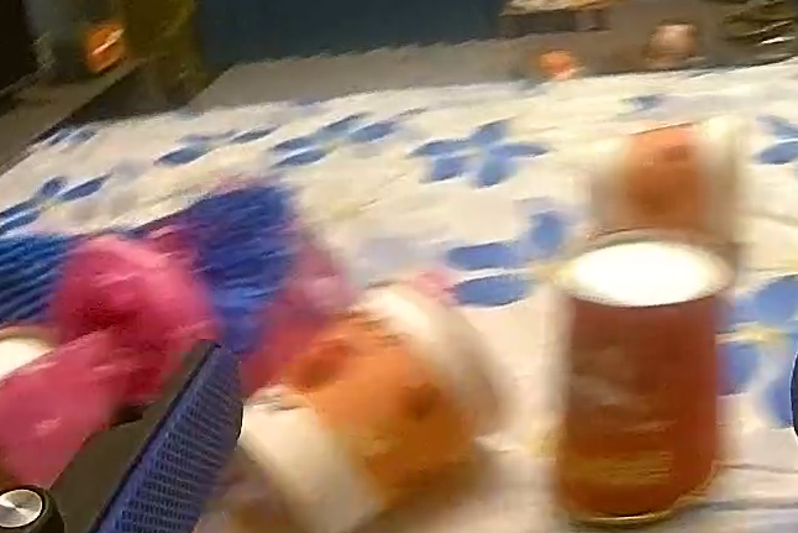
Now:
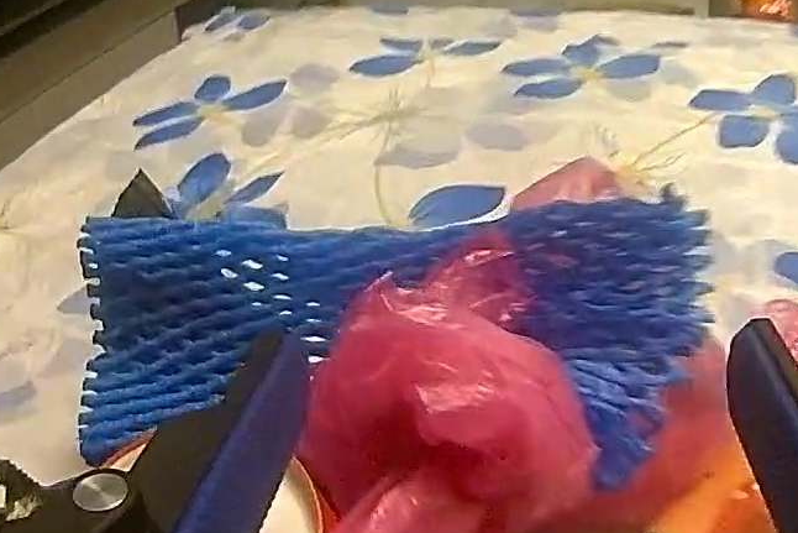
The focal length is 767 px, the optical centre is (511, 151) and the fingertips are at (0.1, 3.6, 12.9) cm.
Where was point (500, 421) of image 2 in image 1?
[136, 290]
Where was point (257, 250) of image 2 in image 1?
[55, 247]
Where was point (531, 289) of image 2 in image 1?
[190, 248]
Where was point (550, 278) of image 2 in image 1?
[208, 241]
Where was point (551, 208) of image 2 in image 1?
[213, 199]
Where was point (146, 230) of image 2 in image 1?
out of view
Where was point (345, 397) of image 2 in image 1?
[63, 297]
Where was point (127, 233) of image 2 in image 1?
out of view
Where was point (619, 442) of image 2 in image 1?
[237, 329]
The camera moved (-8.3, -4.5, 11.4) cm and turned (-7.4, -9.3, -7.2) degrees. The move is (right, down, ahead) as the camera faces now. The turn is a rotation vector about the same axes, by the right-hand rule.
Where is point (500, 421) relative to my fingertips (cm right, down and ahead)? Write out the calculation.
Same point in image 1: (136, 290)
Lens distortion: noticeable, but triangulation still works here
Without the rotation = (136, 290) rotated by (7.4, 9.3, 7.2) degrees = (276, 147)
Shift in y = 147 - 421 = -274 px
Pixels from centre = 147 - 151 = -4 px
Depth = (focal length × move down - pixels from centre × move ahead) / shift = (767 × (-4.5) - (-4) × 11.4) / (-274) = (-3451.5 - (-45.6)) / (-274) = -3405.9 / (-274) = 12.4 cm
Right of the camera ≈ -0.2 cm
Down from the camera ≈ 4.6 cm
From the fingertips = (right, down, depth) - fingertips = (-0.2, 4.6, 12.4) - (0.1, 3.6, 12.9) = (-0.3, 1.0, -0.5) cm
Between the fingers? yes
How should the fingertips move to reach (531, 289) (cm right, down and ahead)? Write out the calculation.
Same point in image 1: (190, 248)
Lens distortion: too large to triangulate
Estimated depth ≈ 17.8 cm
Right of the camera = (x - centre x) × depth / focal length = (531 - 511) × 17.8 / 767 = 0.5 cm
Down from the camera = (y - centre y) × depth / focal length = (289 - 151) × 17.8 / 767 = 3.2 cm
From the fingertips = (right, down, depth) - fingertips = (0.5, 3.2, 17.8) - (0.1, 3.6, 12.9) = (0.4, -0.4, 4.9) cm
Between the fingers? no
